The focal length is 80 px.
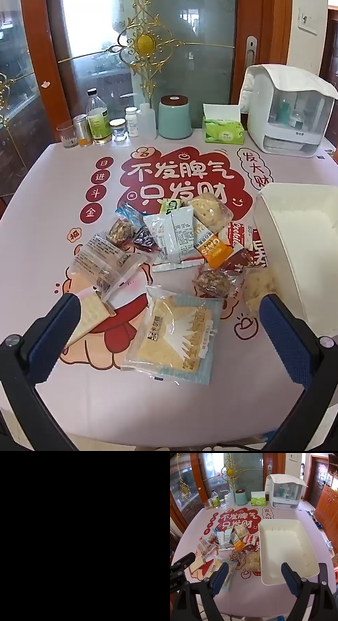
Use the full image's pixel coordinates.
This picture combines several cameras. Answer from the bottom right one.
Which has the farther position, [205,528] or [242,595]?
[205,528]

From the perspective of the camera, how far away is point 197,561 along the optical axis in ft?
1.126

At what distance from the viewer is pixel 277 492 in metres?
0.508

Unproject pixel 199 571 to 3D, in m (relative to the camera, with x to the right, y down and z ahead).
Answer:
(-0.290, 0.175, 0.318)

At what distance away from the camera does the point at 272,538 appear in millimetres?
430

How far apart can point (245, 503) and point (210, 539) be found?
0.457m

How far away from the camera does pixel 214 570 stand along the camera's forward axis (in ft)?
0.977

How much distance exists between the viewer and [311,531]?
457 mm

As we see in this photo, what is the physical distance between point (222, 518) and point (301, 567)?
0.615 metres

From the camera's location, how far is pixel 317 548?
1.219 ft

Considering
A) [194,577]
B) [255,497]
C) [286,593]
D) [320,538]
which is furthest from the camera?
[255,497]

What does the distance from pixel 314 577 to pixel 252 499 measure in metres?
0.699

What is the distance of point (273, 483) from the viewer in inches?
18.15

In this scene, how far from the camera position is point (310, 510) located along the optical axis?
6.514 feet

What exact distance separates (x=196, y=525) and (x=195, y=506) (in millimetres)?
1322

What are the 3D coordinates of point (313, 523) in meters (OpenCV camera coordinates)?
(0.488, -0.118, 0.511)

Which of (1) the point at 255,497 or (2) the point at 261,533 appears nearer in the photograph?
(2) the point at 261,533
